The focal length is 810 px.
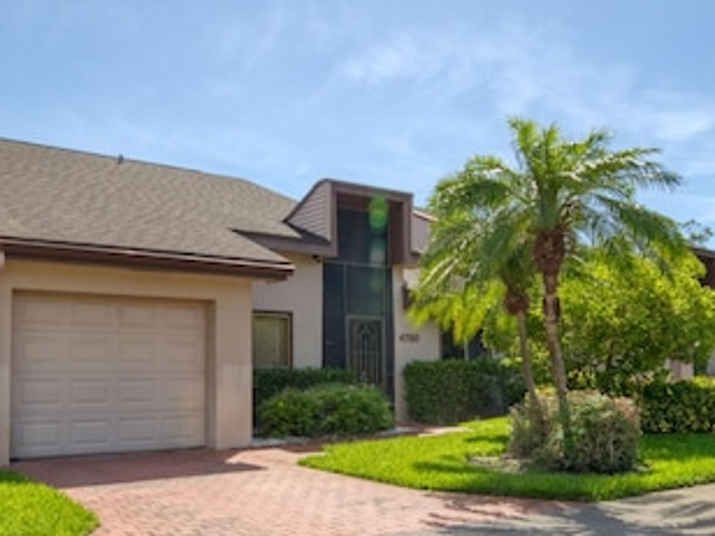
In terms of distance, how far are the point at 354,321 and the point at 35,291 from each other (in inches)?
301

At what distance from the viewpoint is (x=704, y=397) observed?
1429 centimetres

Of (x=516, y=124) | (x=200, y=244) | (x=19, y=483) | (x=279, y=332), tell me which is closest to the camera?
(x=19, y=483)

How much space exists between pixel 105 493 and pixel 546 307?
616cm

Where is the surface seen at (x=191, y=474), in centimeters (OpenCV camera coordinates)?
(-221, 276, 1065)

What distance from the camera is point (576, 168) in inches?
422

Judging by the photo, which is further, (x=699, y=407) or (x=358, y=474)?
(x=699, y=407)

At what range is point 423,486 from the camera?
31.6 feet

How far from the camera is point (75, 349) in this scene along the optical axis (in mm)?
12454

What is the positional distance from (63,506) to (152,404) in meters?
5.03

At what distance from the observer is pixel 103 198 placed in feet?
47.6

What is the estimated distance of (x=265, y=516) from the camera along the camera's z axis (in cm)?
795

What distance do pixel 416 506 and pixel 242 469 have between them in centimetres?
350

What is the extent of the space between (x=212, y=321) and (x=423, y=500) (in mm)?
5819

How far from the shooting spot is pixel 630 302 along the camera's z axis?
45.9 feet

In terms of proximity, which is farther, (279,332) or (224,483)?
(279,332)

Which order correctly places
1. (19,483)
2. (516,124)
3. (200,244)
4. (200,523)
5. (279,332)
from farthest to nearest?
1. (279,332)
2. (200,244)
3. (516,124)
4. (19,483)
5. (200,523)

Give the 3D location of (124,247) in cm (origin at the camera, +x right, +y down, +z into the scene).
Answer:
(-341, -28, 1201)

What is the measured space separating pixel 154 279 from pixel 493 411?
9.80 m

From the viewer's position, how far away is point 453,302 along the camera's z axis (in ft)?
41.1

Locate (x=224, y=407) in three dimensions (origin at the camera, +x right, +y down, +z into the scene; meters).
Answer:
(-2.20, 2.32, 13.31)

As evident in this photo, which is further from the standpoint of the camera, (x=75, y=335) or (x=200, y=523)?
(x=75, y=335)

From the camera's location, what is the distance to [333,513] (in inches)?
316
